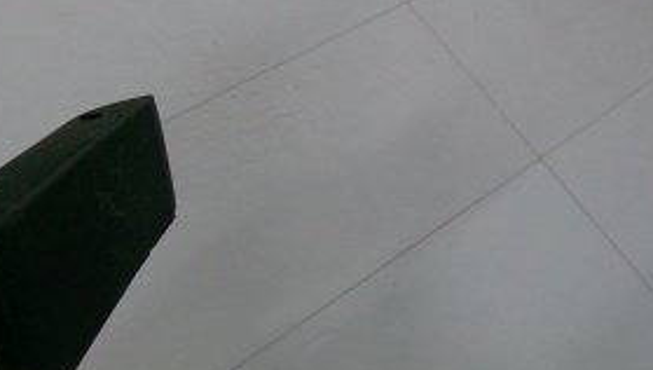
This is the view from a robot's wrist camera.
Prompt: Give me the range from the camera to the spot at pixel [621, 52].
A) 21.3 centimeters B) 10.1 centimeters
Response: A

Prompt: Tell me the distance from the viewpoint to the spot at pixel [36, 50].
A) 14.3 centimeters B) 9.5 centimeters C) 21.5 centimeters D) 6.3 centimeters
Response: C

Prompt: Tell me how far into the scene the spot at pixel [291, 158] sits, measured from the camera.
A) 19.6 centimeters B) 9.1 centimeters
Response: A

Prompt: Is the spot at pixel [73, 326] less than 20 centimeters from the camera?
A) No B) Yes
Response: B

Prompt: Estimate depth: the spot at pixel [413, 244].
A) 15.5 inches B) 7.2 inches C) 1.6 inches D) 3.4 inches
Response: B

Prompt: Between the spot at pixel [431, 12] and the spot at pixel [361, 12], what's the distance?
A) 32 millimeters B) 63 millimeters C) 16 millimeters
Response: A

